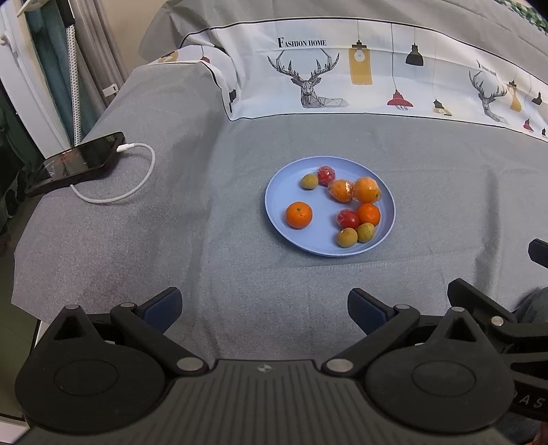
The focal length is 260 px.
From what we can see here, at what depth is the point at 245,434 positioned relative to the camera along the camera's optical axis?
0.038 meters

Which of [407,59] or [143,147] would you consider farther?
[407,59]

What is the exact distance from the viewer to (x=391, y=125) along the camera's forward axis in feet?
1.711

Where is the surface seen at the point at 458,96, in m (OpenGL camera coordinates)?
(0.593, 0.408, -0.543)

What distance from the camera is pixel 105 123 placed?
1.013 feet

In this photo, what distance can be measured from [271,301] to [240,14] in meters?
0.676

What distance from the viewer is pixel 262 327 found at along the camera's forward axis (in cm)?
29.0

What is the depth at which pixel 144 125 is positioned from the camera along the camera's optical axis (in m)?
0.311

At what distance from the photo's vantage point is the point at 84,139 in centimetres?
29.9

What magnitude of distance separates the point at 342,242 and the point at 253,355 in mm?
186

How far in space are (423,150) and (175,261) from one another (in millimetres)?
523

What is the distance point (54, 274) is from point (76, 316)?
164mm

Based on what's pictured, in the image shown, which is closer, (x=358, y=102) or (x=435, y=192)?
(x=435, y=192)

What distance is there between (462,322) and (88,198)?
1.044 feet

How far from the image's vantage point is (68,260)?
0.187 m

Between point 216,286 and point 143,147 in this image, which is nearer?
point 143,147

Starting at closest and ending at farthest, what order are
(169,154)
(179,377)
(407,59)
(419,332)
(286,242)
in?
(179,377) → (419,332) → (169,154) → (286,242) → (407,59)

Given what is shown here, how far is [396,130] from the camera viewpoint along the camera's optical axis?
1.658 ft

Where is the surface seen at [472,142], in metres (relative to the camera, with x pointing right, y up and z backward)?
(0.528, 0.222, -0.469)

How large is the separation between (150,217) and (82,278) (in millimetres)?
105

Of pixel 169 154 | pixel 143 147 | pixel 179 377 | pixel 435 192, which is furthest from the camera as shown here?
pixel 435 192

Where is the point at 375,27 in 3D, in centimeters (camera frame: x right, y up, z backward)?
(28.8, 53.7, -47.5)

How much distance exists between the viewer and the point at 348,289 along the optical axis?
0.310 metres
